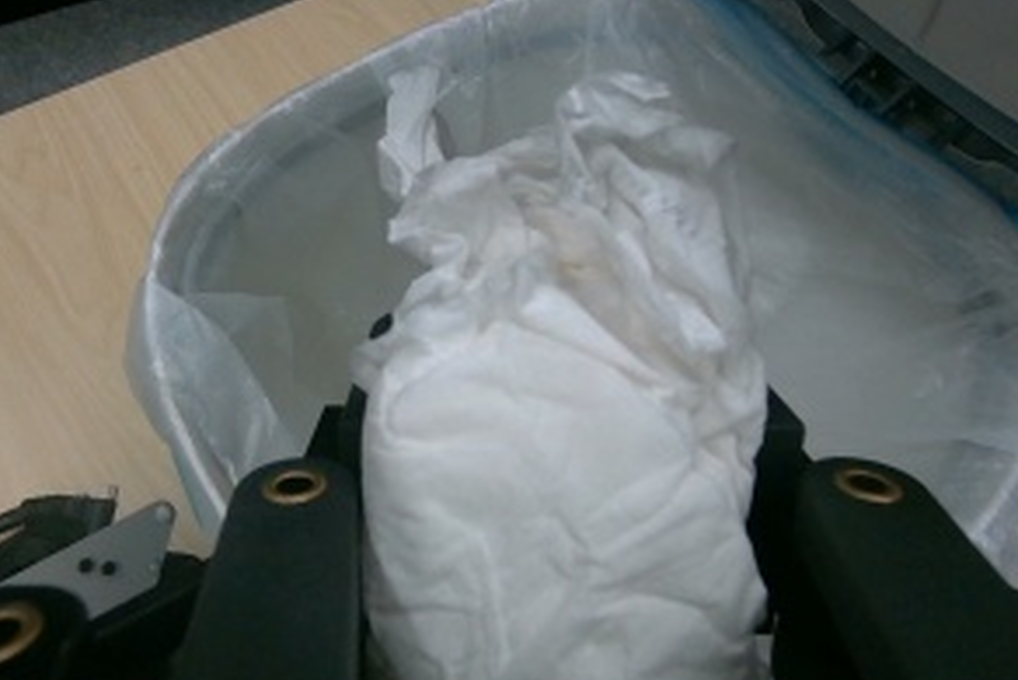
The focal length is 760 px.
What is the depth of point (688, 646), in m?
0.069
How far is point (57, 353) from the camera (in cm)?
42.6
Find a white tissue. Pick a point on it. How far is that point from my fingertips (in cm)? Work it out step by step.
Where the fingertips would meet: at (532, 357), depth ~ 11.2 cm
White tissue: at (559, 374), depth ~ 7.7 cm
Forward = object depth - fingertip depth = 7.7 - 11.2 = -3.5 cm
Right of the fingertips ~ 0.0 cm
Down from the fingertips ~ 0.0 cm
Distance = sqrt(forward**2 + right**2 + down**2) = sqrt((-3.5)**2 + 0.0**2 + 0.0**2) = 3.5 cm
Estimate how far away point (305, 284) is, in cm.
23.1
